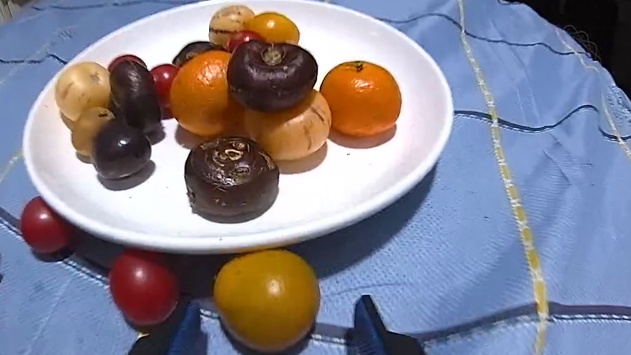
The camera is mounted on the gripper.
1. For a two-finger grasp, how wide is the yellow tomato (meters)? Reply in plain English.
It's about 0.036 m across.
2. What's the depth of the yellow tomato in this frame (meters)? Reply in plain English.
It's roughly 0.116 m from the lens.
